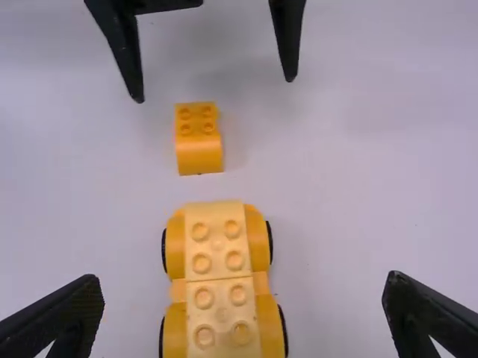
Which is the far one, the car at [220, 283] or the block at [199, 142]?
The block.

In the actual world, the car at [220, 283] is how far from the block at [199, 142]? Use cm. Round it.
10 centimetres.

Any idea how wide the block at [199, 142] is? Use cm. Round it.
3 centimetres.

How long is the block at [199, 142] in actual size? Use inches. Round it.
2 inches.

